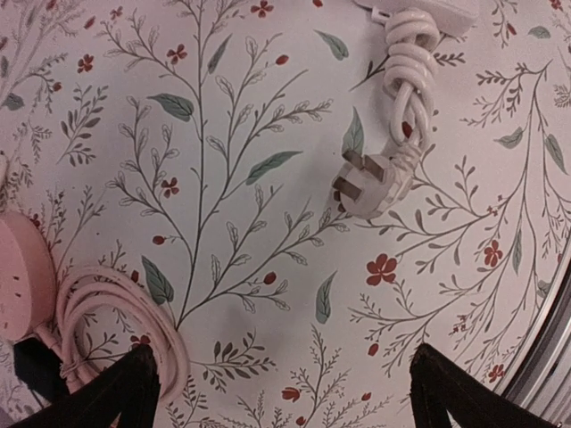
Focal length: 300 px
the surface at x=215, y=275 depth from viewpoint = 173 millimetres
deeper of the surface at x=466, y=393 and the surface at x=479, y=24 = the surface at x=479, y=24
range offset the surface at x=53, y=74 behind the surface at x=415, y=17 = 48 millimetres
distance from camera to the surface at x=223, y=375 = 174 millimetres
